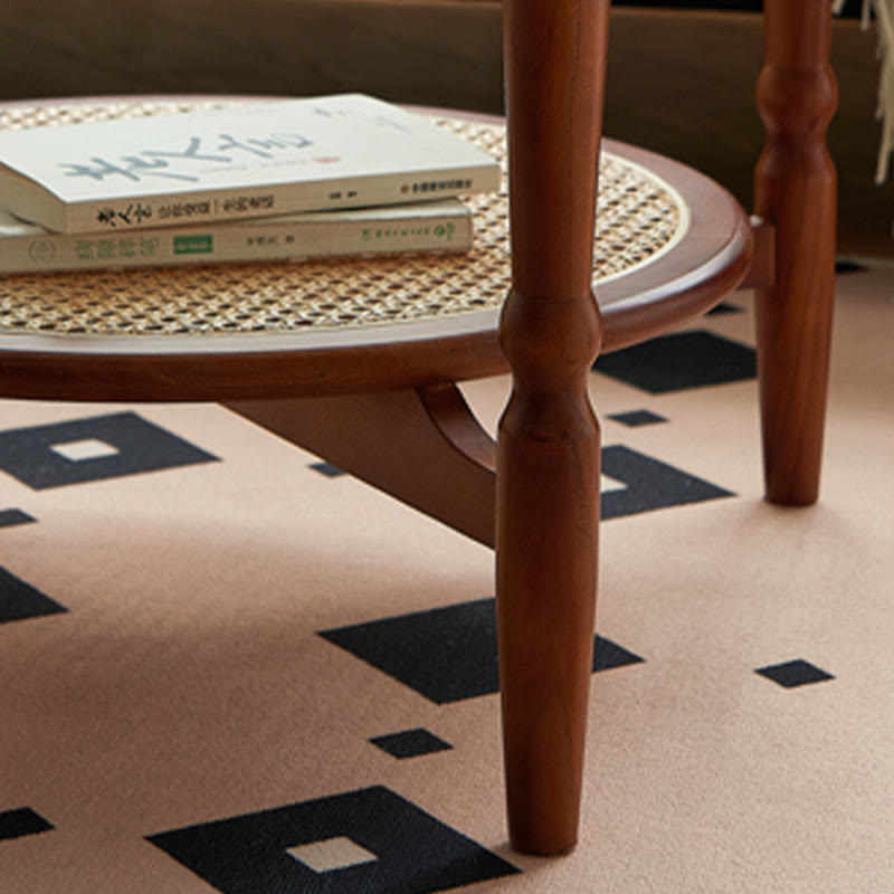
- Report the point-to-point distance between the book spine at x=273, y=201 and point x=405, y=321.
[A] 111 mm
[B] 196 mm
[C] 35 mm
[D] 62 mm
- [A]
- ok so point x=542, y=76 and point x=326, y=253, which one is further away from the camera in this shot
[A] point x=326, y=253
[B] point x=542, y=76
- [A]
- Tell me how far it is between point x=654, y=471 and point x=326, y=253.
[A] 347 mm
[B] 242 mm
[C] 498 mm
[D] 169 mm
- [A]
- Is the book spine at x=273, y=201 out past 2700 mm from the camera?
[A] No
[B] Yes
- [A]
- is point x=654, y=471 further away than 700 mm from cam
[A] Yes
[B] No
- [A]
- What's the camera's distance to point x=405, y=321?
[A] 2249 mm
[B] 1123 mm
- [B]
